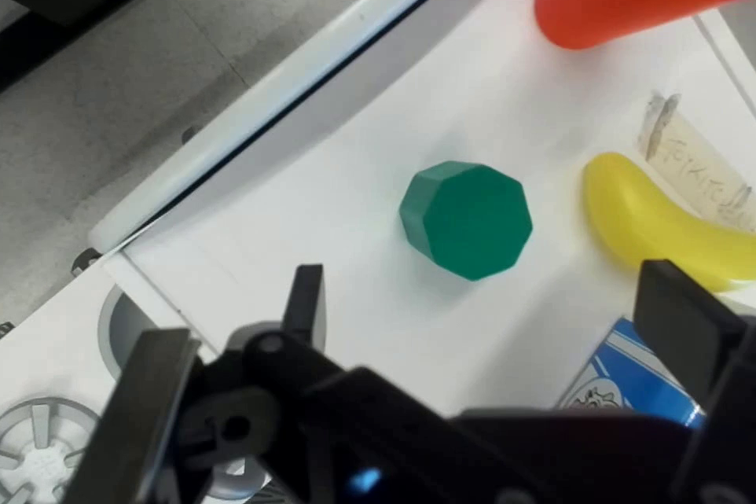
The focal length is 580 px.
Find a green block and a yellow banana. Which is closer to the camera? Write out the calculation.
Green block: pixel (465, 215), depth ~ 20.0 cm
Yellow banana: pixel (647, 229), depth ~ 22.5 cm
Compare the depths: 20.0 < 22.5
Closer to the camera: green block
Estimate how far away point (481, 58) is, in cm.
23.2
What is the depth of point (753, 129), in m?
0.25
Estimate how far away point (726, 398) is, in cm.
9.3
